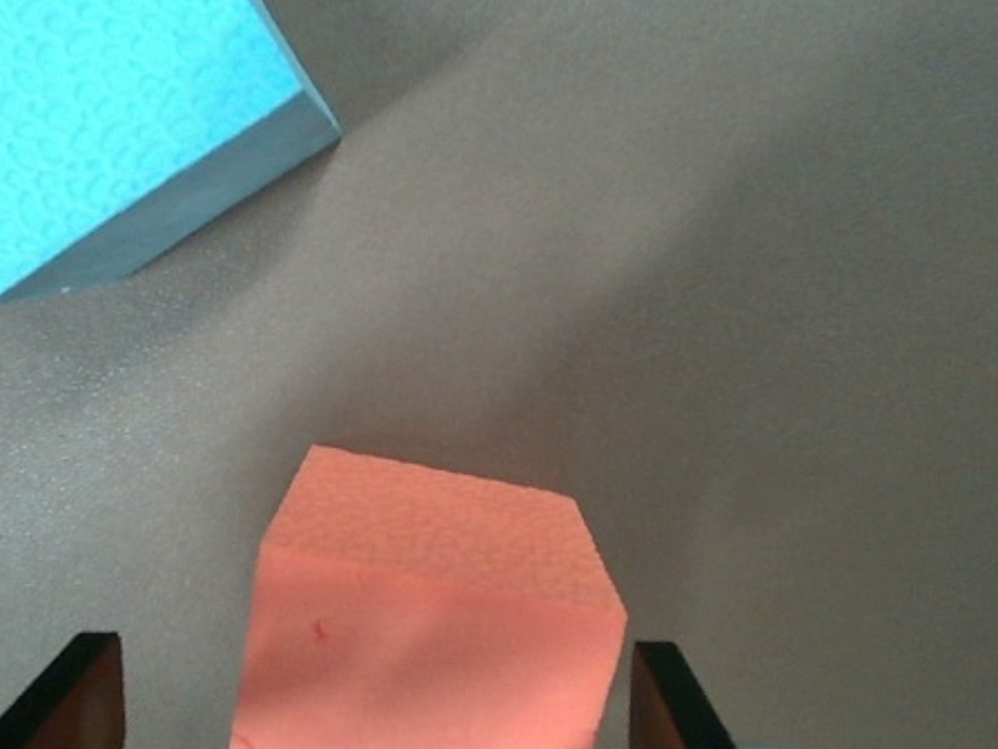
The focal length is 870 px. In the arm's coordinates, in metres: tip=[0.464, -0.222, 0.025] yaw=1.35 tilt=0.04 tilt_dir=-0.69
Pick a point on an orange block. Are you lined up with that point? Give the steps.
Orange block: at (437, 627)
Spot straight below the gripper: (378, 683)
Error right in the image ≈ 0.012 m
Error up in the image ≈ 0.023 m
Image right, in the arm's axes = (cos(yaw), sin(yaw)) = (cos(1.35), sin(1.35)) = (0.219, 0.976)
Image up, in the arm's axes = (-sin(yaw), cos(yaw)) = (-0.976, 0.219)
Move = error right * image right + error up * image up = 0.012 * (0.219, 0.976) + 0.023 * (-0.976, 0.219) = (-0.020, 0.017) m
Goal = tip + move = (0.464, -0.222) + (-0.020, 0.017) = (0.444, -0.205) m
Distance to move = sqrt((-0.020)^2 + 0.017^2) = 0.026 m
Lined up (within 0.02 m)? 0.026 >= 0.02, so no
